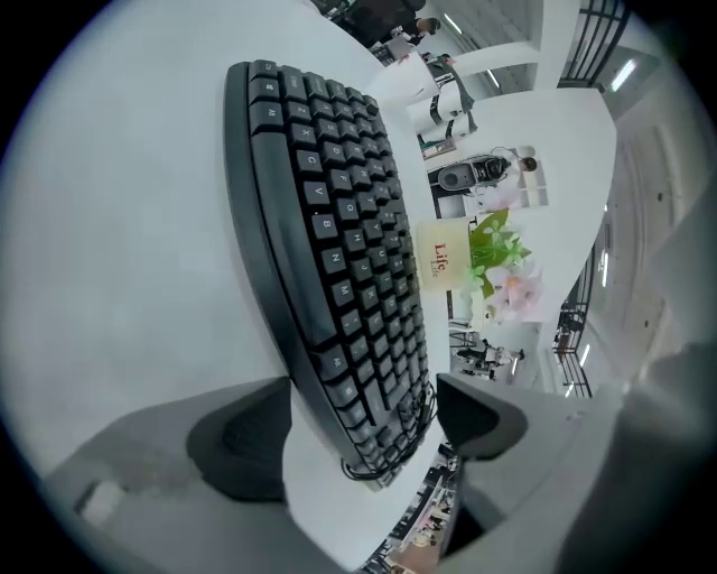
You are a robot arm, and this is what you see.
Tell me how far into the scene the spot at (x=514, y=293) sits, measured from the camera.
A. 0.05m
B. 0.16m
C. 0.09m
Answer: B
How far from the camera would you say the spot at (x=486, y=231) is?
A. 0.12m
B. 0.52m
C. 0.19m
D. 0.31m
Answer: C
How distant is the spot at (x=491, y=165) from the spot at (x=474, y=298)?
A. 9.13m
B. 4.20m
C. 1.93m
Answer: C
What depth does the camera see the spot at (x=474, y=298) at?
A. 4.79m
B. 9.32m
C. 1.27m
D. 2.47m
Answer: D
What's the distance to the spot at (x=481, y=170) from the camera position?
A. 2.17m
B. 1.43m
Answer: B
